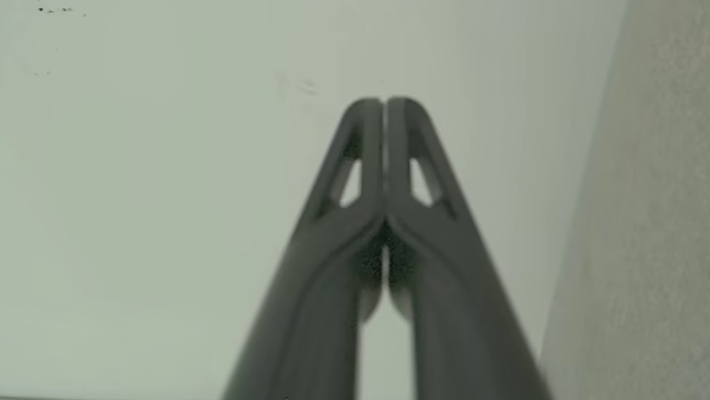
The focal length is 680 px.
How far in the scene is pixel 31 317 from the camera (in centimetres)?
77.5

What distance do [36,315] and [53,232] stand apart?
13.3cm

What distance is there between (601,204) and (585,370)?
112mm

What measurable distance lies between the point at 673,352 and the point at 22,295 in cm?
66.0

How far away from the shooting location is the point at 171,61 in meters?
0.57

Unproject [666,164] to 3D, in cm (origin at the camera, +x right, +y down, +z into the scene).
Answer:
(14.5, -1.6, 31.0)

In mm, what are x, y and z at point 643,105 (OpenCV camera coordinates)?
(147, -48, 336)

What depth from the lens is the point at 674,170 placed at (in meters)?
0.30

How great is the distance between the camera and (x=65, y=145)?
619 millimetres

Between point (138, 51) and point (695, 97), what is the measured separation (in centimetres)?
43.9

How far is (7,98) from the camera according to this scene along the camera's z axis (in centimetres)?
59.2

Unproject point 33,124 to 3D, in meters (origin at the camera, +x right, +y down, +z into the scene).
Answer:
(-0.287, -0.068, 0.607)

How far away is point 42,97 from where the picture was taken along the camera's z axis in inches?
23.20

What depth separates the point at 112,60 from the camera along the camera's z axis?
56.5 centimetres

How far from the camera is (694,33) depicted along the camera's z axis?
0.27 meters

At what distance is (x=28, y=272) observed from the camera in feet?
2.38
